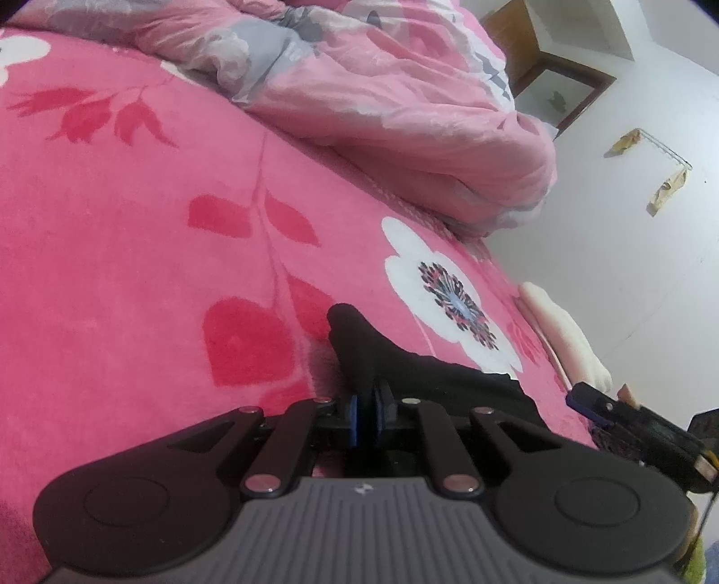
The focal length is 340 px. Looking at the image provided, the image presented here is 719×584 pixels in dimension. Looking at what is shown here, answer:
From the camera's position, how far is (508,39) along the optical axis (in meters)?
1.676

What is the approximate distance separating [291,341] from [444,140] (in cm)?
35.6

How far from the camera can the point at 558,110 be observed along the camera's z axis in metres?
1.789

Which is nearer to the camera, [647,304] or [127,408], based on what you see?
[127,408]

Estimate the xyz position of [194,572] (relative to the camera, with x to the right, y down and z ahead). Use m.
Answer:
(-0.025, 0.040, 0.034)

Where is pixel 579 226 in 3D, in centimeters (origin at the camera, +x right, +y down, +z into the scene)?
(116.8, -43.9, 149.6)

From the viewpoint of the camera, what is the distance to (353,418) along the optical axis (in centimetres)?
10.1

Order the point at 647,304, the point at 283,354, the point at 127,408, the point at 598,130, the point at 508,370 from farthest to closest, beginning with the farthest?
the point at 598,130 > the point at 647,304 > the point at 508,370 > the point at 283,354 > the point at 127,408

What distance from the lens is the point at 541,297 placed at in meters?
0.666

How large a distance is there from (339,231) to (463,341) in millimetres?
155

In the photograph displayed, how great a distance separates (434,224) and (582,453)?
21.24 inches

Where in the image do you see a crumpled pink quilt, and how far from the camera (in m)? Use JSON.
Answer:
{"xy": [382, 90], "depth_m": 0.363}

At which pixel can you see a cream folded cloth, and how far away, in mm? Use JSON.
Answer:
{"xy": [566, 333], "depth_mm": 600}

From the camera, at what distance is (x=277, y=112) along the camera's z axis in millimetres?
337

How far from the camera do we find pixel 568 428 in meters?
0.395

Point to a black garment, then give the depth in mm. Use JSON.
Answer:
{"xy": [432, 373], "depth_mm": 189}

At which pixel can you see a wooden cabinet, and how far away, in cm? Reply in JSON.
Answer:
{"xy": [517, 37], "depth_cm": 167.6}

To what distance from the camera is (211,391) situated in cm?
10.5

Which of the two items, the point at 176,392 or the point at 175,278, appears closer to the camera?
the point at 176,392

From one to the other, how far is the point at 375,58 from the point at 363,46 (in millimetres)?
31

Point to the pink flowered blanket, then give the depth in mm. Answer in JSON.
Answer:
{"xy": [135, 252], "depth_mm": 117}

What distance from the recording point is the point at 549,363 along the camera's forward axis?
579mm
